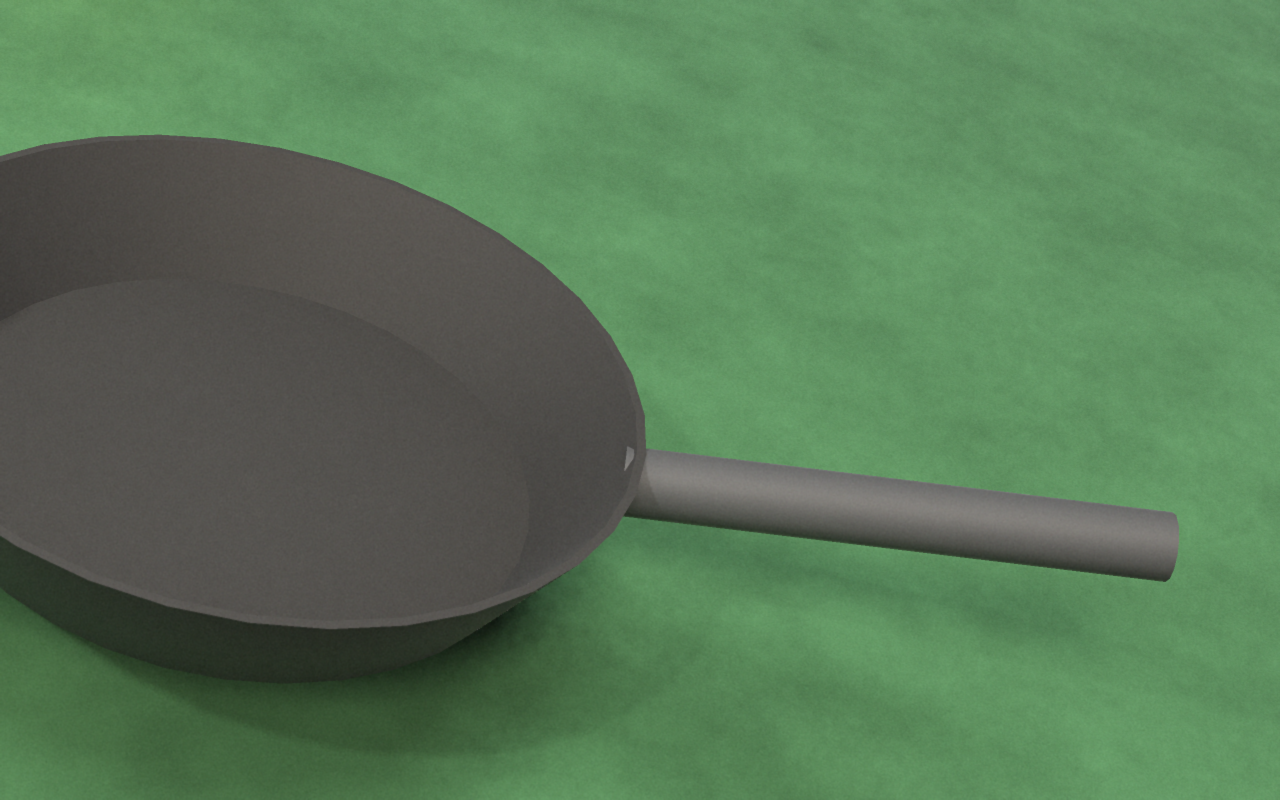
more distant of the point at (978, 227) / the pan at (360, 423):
the point at (978, 227)
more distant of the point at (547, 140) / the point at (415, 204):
the point at (547, 140)
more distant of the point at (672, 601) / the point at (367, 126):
the point at (367, 126)
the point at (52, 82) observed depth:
79cm
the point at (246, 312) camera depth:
70cm
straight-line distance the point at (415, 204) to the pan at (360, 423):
9cm
